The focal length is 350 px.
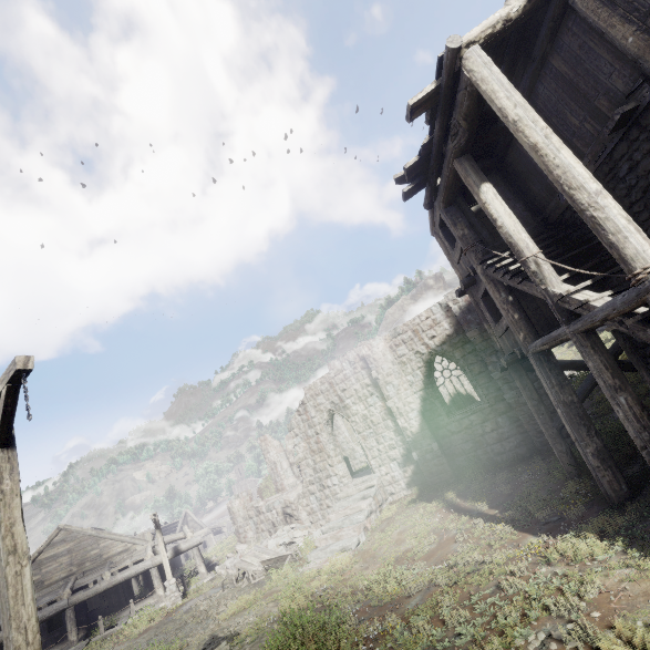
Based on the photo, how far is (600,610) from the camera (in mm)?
5083

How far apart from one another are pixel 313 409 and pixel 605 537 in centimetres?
1497

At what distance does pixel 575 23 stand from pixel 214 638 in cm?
1817

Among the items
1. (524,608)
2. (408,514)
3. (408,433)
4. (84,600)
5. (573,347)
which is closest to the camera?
(524,608)

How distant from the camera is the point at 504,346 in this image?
11311 millimetres

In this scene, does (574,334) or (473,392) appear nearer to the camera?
(574,334)

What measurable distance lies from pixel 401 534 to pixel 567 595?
9.12 metres

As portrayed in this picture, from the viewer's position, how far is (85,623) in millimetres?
19551

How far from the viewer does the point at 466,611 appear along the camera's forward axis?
6218 millimetres

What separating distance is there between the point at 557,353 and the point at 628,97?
2438cm

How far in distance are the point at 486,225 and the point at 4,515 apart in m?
14.2

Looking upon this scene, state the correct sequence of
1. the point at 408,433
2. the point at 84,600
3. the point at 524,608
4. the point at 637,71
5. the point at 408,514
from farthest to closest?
1. the point at 84,600
2. the point at 408,433
3. the point at 408,514
4. the point at 637,71
5. the point at 524,608

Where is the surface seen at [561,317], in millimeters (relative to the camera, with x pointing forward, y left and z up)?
(7264, -4809, 150)

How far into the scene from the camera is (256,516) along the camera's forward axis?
22666 millimetres

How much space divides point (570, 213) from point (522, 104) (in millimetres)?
4251

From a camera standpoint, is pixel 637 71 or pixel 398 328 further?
pixel 398 328

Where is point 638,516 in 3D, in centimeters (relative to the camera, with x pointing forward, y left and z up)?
(698, -617, -378)

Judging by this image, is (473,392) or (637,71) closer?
(637,71)

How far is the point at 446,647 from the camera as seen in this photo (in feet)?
18.5

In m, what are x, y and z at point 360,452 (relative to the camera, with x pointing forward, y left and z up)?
(29.84, -3.01, -10.81)

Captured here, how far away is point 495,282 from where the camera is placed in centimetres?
989

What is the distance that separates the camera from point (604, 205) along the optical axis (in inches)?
210

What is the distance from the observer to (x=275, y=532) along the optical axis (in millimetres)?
21660
